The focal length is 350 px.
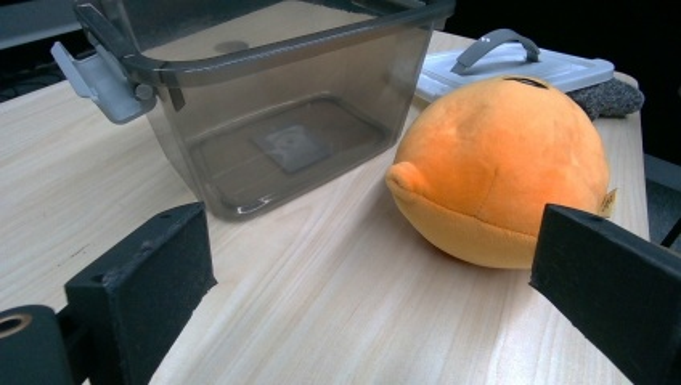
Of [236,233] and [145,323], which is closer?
[145,323]

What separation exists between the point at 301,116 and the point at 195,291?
0.546ft

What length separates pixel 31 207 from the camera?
0.27 m

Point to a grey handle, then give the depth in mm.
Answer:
(498,40), 399 mm

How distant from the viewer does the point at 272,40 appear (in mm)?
355

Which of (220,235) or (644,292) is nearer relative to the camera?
(644,292)

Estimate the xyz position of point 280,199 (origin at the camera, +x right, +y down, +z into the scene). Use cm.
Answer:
(-4.7, 0.6, 27.3)

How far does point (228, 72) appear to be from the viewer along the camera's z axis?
17.0 cm

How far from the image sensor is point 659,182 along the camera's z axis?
1244 millimetres

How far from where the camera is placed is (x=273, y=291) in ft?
0.73

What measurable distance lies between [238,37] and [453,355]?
1.063 ft

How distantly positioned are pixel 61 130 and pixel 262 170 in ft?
0.80

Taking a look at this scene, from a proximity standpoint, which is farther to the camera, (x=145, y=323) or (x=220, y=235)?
(x=220, y=235)

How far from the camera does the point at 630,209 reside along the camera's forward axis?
28.8 cm

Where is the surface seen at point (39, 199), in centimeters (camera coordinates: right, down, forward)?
(-23.7, 0.6, 27.2)

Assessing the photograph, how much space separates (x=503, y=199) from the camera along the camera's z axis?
0.18 metres

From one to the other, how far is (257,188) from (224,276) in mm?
65

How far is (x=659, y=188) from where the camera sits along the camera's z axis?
4.273 ft
